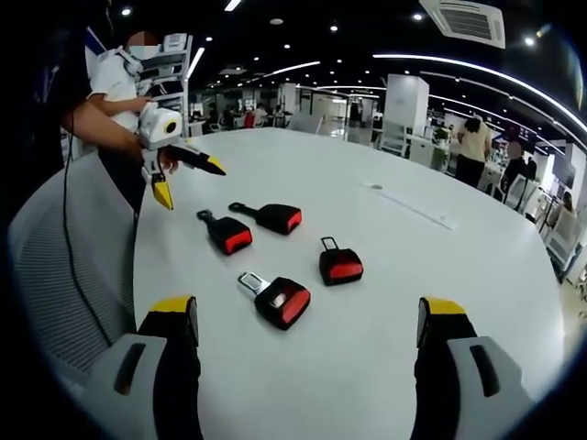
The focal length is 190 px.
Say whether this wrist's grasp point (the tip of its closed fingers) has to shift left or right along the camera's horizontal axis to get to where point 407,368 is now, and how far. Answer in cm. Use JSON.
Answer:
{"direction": "right", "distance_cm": 11.1}

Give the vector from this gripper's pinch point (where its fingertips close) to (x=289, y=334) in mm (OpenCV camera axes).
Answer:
(-16, 64, 59)

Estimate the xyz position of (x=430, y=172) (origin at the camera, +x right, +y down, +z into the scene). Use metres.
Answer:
(0.740, -0.260, 0.911)

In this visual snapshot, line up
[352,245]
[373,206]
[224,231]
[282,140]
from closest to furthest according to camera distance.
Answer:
1. [224,231]
2. [352,245]
3. [373,206]
4. [282,140]

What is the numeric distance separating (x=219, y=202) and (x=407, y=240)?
0.424 metres

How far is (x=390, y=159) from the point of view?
0.996 metres

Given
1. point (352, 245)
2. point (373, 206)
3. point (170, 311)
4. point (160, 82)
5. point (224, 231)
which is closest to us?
point (170, 311)

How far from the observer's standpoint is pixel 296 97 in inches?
239.49

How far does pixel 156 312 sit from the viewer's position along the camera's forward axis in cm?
7.8

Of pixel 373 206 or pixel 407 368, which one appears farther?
pixel 373 206

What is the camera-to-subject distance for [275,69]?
5.188 metres

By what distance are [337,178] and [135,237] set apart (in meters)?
0.599

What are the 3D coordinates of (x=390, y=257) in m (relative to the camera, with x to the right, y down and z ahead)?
(0.151, 0.066, 0.301)

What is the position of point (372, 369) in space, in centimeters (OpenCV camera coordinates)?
(7.3, 15.4, 14.3)

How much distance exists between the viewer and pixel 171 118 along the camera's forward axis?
244mm

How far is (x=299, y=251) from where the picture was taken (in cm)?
30.7

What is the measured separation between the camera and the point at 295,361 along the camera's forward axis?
15.5 cm

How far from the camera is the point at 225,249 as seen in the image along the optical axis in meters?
0.274

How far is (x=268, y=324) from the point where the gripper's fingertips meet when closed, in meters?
0.097

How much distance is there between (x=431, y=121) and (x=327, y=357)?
767.7 cm

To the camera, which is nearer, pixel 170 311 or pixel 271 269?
pixel 170 311

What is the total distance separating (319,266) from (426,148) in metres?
4.695

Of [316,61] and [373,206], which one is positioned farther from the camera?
[316,61]

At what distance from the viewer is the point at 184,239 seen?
0.307 metres

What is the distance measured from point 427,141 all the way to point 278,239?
14.992 feet

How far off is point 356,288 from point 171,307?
22.4cm

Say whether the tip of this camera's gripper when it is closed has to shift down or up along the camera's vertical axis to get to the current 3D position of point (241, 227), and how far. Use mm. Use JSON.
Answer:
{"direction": "up", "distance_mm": 47}
